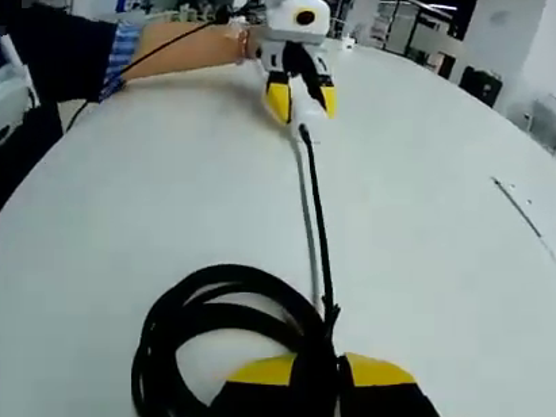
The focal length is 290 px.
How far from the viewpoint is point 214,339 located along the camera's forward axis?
0.129 meters

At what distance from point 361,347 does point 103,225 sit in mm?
184

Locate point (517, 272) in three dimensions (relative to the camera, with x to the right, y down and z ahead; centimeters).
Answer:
(21.2, 5.4, 18.4)

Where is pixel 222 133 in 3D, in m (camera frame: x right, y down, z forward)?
(-0.060, -0.080, 0.294)

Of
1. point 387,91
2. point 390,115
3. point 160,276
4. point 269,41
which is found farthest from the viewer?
point 387,91

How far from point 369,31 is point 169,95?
713.4 centimetres

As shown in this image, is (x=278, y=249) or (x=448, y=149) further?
(x=448, y=149)

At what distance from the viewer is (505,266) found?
0.188 m

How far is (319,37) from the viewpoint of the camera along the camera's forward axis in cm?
32.3

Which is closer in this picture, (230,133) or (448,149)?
(230,133)

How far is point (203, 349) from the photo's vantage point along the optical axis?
0.122m

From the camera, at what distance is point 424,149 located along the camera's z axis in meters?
0.346

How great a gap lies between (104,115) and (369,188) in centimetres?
34.3

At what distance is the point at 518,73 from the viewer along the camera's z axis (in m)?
1.755

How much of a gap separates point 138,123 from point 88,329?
0.828 feet

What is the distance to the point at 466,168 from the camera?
328mm

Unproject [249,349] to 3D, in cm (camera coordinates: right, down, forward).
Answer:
(-1.6, 6.8, 12.7)

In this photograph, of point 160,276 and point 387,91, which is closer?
point 160,276

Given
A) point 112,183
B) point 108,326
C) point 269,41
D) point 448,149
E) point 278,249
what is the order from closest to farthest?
point 108,326
point 278,249
point 112,183
point 269,41
point 448,149

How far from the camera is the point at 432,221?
8.76 inches

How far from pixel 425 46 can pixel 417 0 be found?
1302mm

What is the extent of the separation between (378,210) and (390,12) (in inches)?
295.72

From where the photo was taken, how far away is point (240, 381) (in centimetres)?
8.2
